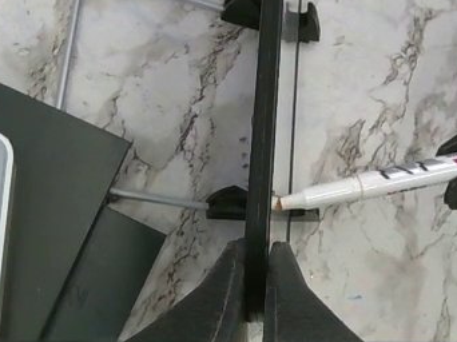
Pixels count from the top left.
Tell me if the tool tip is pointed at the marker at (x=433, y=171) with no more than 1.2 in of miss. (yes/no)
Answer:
No.
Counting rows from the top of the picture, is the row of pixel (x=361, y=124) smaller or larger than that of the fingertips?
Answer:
Smaller.
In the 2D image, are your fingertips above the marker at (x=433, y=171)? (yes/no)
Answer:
No.
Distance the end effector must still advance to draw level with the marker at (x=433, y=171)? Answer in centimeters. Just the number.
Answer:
4.5
